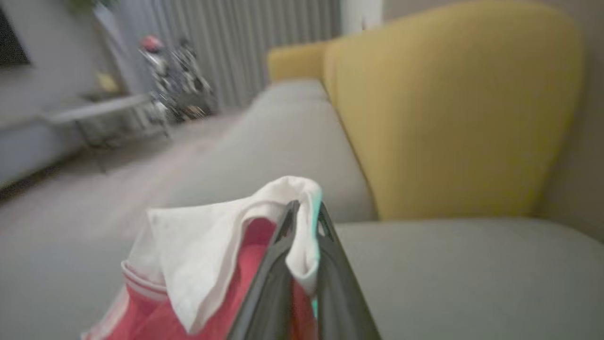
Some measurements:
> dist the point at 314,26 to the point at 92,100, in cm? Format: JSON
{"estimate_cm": 277.4}
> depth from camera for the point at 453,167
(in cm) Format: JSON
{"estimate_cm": 40.8}
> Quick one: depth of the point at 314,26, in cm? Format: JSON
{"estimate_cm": 308.6}
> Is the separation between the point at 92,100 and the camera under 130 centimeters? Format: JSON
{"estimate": false}
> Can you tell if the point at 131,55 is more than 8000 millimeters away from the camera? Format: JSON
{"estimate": false}
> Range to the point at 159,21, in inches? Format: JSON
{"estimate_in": 121.5}
